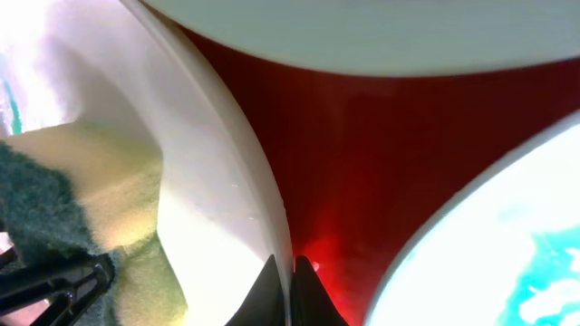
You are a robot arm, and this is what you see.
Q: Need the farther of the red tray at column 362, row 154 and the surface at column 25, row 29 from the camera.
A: surface at column 25, row 29
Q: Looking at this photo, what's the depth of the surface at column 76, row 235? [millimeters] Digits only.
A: 100
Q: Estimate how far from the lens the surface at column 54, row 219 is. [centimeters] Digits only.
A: 9.7
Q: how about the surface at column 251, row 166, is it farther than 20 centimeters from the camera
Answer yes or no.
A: No.
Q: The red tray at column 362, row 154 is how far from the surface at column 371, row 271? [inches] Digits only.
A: 1.6
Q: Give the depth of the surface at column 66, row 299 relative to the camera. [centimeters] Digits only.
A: 10.4
